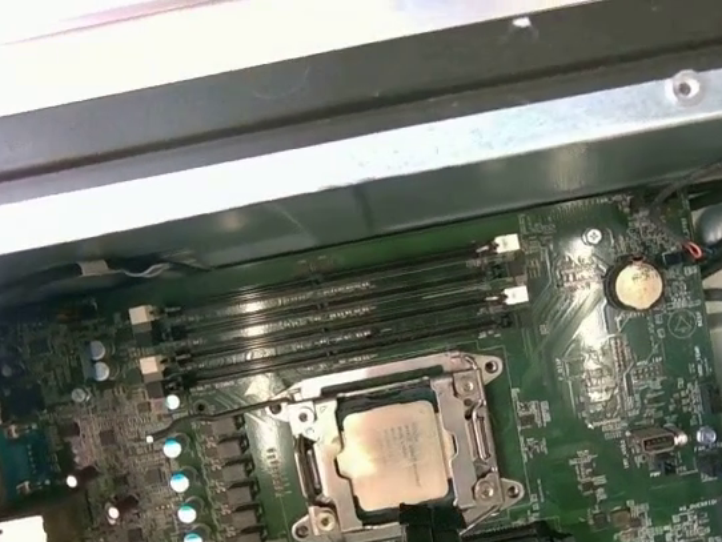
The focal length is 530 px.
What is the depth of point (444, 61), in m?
0.074
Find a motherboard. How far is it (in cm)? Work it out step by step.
Pixel: (232, 422)
Endpoints: (0, 463), (718, 402)
Apparent size = sqrt((718 - 0)^2 + (463 - 402)^2) = 721 px
Physical size ≈ 30.8 cm
Distance = focal length * physical size / apparent size = 530 * 30.8 / 721 = 22.6 cm
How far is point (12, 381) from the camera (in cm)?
21.9
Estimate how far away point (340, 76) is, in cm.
7.3
